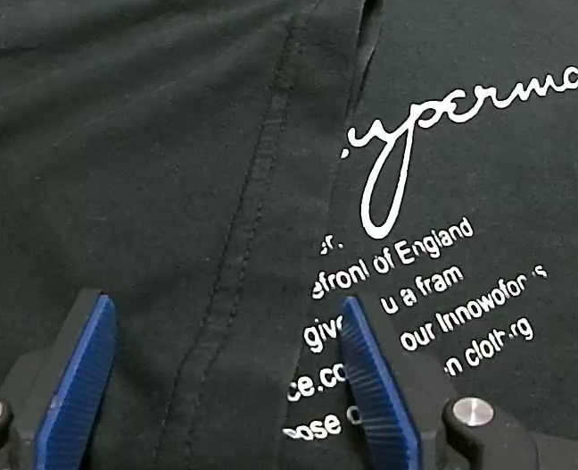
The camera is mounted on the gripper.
Guess how far pixel 397,58 is from the lens. (Unit: centimeters) Reply in plain English.
The camera is 17.9 centimeters from pixel 397,58.
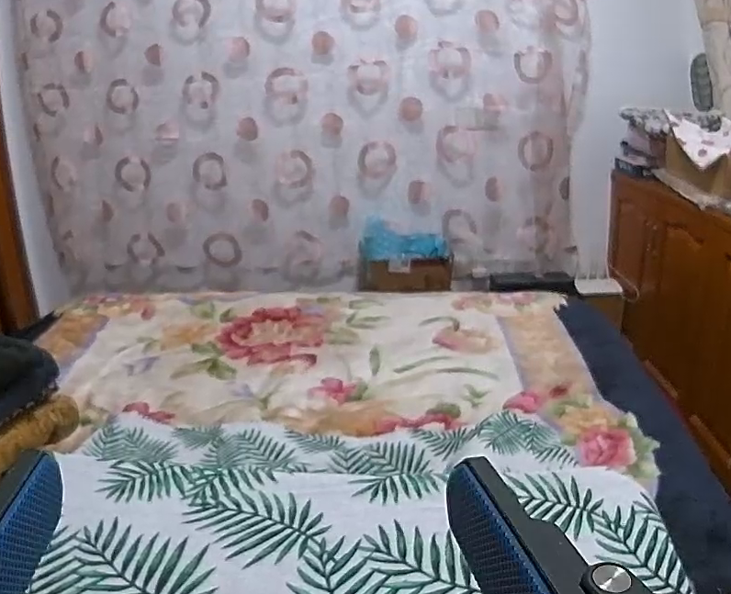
Guess how far pixel 217,342 is from the lens. (Unit: centimeters) Reply in plain English.
The camera is 130.5 centimeters from pixel 217,342.
